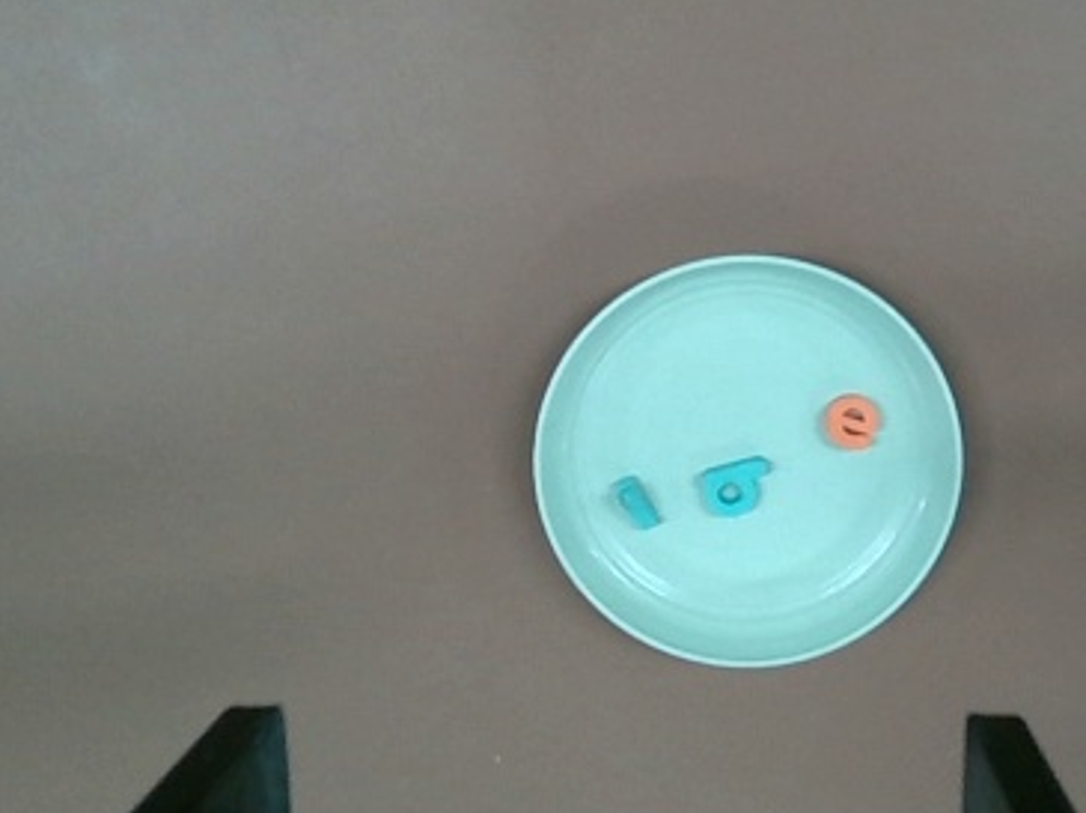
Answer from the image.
(1) Not the length, the width: how wide is the blue plate @ (748, 522)? Roughly is fine. Tell me briefly.
Solution: roughly 0.20 m
